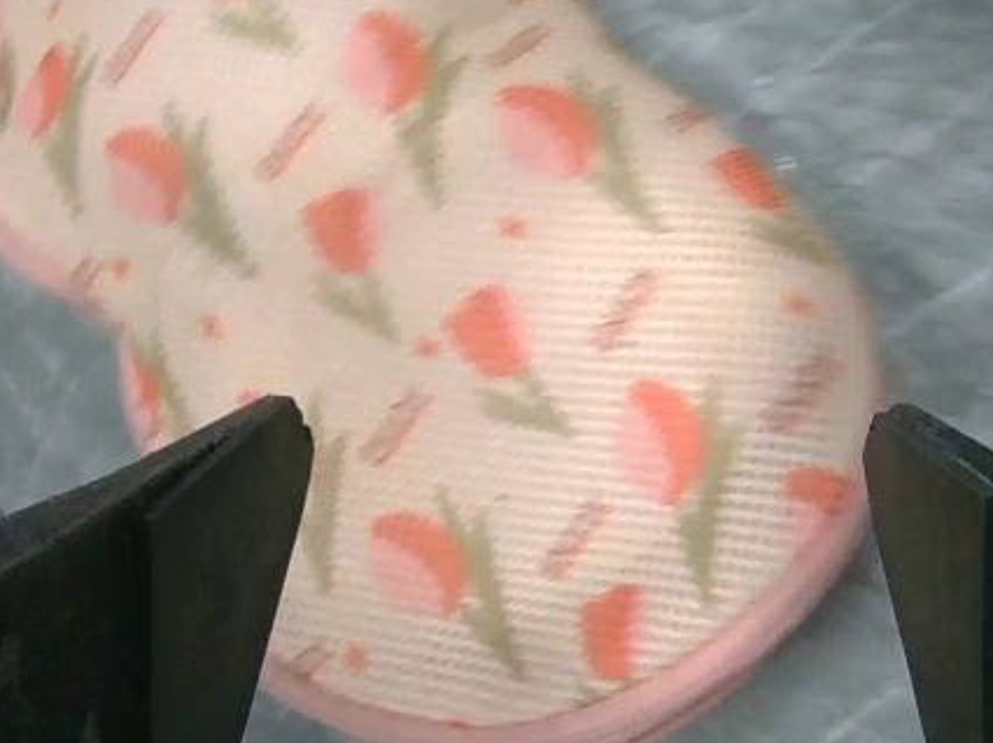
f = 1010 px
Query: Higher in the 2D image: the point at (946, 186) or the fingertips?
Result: The point at (946, 186)
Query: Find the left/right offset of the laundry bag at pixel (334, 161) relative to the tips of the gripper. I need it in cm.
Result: Left by 6.6 cm
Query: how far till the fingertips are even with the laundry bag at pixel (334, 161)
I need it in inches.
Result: 4.1 in
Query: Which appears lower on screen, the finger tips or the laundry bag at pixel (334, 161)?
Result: The finger tips
